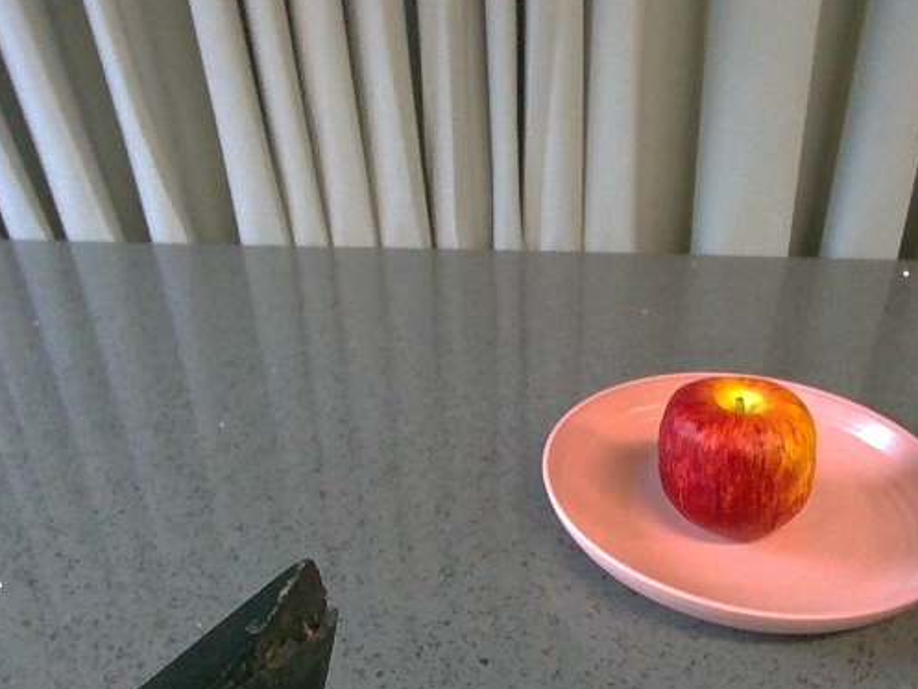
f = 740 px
[request] Which way, up or down in the image, would the plate at 870,547 have to slide to end up at the apple? Return JSON.
[reply] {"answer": "up"}
[request] Quick one: left or right to line the gripper up with the plate at 870,547? Return JSON.
[reply] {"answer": "right"}
[request] As seen in the frame, on which horizontal side of the fingertips is the apple? Return JSON.
[reply] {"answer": "right"}
[request] If we drive the gripper forward 17 inches, do the fingertips go past the point where they'd be even with the apple? Return JSON.
[reply] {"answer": true}
